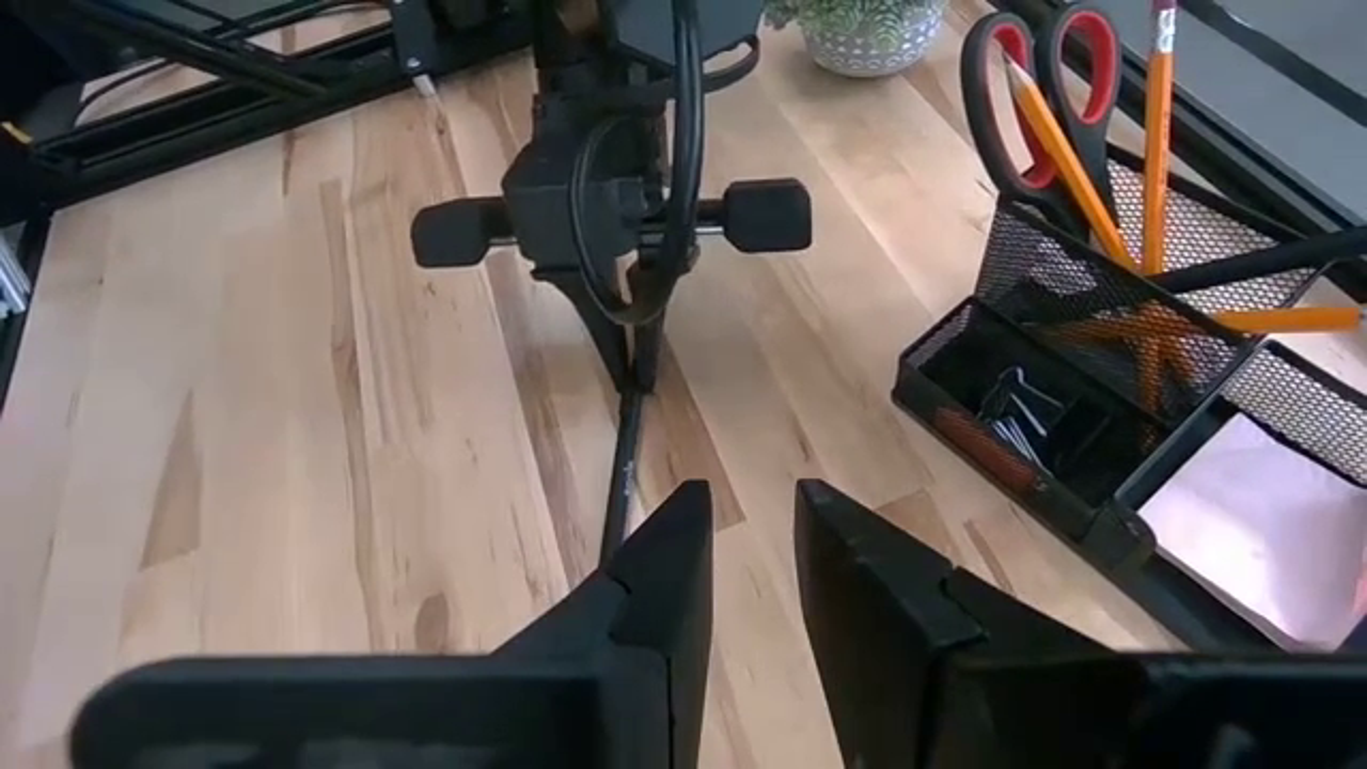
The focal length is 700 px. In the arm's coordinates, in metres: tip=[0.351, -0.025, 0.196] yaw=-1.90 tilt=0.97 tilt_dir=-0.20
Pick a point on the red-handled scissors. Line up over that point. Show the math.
Red-handled scissors: at (1032, 184)
Spot straight below the gripper: (822, 719)
Gap right in the picture ≈ 0.102 m
Gap up in the picture ≈ 0.170 m
Picture right, in the arm's axes = (cos(yaw), sin(yaw)) = (cos(-1.90), sin(-1.90)) = (-0.323, -0.946)
Picture up, in the arm's axes = (-sin(yaw), cos(yaw)) = (0.946, -0.323)
Move = gap right · picture right + gap up · picture up = 0.102 · (-0.323, -0.946) + 0.170 · (0.946, -0.323) = (0.128, -0.151) m
New position = tip + move = (0.351, -0.025) + (0.128, -0.151) = (0.479, -0.176) m
Length of the move = √(0.128² + (-0.151)²) = 0.198 m
Already lined up (within 0.02 m)? 0.198 ≥ 0.02, so no
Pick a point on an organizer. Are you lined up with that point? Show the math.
Organizer: at (1056, 327)
Spot straight below the gripper: (822, 719)
Gap right in the picture ≈ 0.118 m
Gap up in the picture ≈ 0.145 m
Picture right, in the arm's axes = (cos(yaw), sin(yaw)) = (cos(-1.90), sin(-1.90)) = (-0.323, -0.946)
Picture up, in the arm's axes = (-sin(yaw), cos(yaw)) = (0.946, -0.323)
Move = gap right · picture right + gap up · picture up = 0.118 · (-0.323, -0.946) + 0.145 · (0.946, -0.323) = (0.099, -0.158) m
New position = tip + move = (0.351, -0.025) + (0.099, -0.158) = (0.450, -0.183) m
Length of the move = √(0.099² + (-0.158)²) = 0.186 m
Lined up (within 0.02 m)? 0.186 ≥ 0.02, so no
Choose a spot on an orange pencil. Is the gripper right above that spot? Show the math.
Orange pencil: at (1160, 39)
Spot straight below the gripper: (822, 719)
Gap right in the picture ≈ 0.145 m
Gap up in the picture ≈ 0.192 m
Picture right, in the arm's axes = (cos(yaw), sin(yaw)) = (cos(-1.90), sin(-1.90)) = (-0.323, -0.946)
Picture up, in the arm's axes = (-sin(yaw), cos(yaw)) = (0.946, -0.323)
Move = gap right · picture right + gap up · picture up = 0.145 · (-0.323, -0.946) + 0.192 · (0.946, -0.323) = (0.135, -0.199) m
New position = tip + move = (0.351, -0.025) + (0.135, -0.199) = (0.486, -0.224) m
Length of the move = √(0.135² + (-0.199)²) = 0.240 m
Lined up (within 0.02 m)? 0.240 ≥ 0.02, so no
